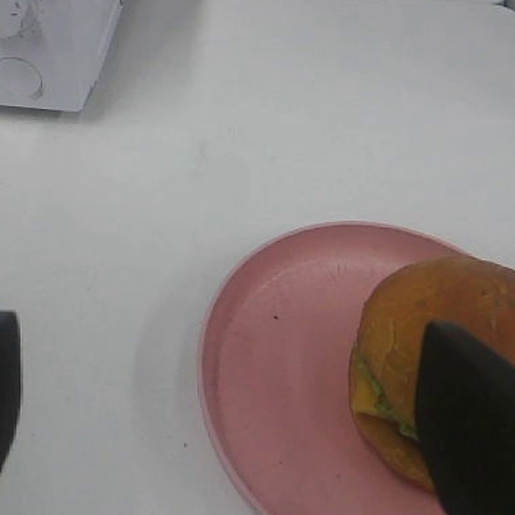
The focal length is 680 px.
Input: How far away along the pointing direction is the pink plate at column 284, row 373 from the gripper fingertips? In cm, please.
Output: Around 21.6 cm.
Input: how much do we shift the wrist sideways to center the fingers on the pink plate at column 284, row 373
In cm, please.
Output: Right by 3.6 cm.
